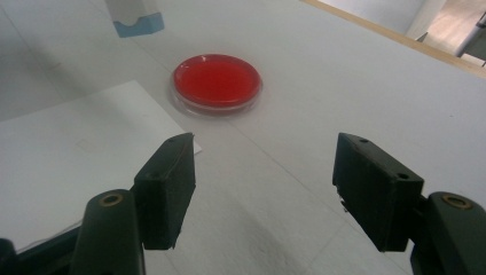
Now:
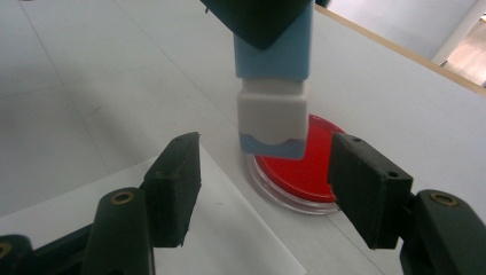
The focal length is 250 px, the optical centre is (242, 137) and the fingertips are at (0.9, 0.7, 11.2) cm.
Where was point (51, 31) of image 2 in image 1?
[19, 14]
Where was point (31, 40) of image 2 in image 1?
[3, 21]
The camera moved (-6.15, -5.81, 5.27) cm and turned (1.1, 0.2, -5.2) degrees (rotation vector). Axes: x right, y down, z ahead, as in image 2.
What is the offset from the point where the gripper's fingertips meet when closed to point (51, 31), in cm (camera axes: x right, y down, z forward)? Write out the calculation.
Match in image 1: (19, 14)
Lens distortion: small
Without the rotation = (19, 14) rotated by (-1.1, -0.2, 5.2) degrees = (31, 0)
Disparity in y = 0 - 31 = -31 px
Pixels from centre = 0 - 137 = -137 px
Depth = (focal length * move down - pixels from centre * move ahead) / disparity = (250 * (-5.81) - (-137) * 5.27) / (-31) = (-1452.5 - (-721.99)) / (-31) = -730.51 / (-31) = 23.6 cm
Right of the camera: about -18.3 cm
Down from the camera: about -10.1 cm
From the fingertips = (right, down, depth) - fingertips = (-18.3, -10.1, 23.6) - (0.9, 0.7, 11.2) = (-19.2, -10.8, 12.4) cm
Between the fingers? no
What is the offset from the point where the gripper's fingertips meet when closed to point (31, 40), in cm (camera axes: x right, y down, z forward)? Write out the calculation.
Match in image 1: (3, 21)
Lens distortion: small
Without the rotation = (3, 21) rotated by (-1.1, -0.2, 5.2) degrees = (15, 5)
Disparity in y = 5 - 40 = -35 px
Pixels from centre = 5 - 137 = -132 px
Depth = (focal length * move down - pixels from centre * move ahead) / disparity = (250 * (-5.81) - (-132) * 5.27) / (-35) = (-1452.5 - (-695.64)) / (-35) = -756.86 / (-35) = 21.6 cm
Right of the camera: about -18.4 cm
Down from the camera: about -8.4 cm
From the fingertips = (right, down, depth) - fingertips = (-18.4, -8.4, 21.6) - (0.9, 0.7, 11.2) = (-19.3, -9.1, 10.4) cm
Between the fingers? no
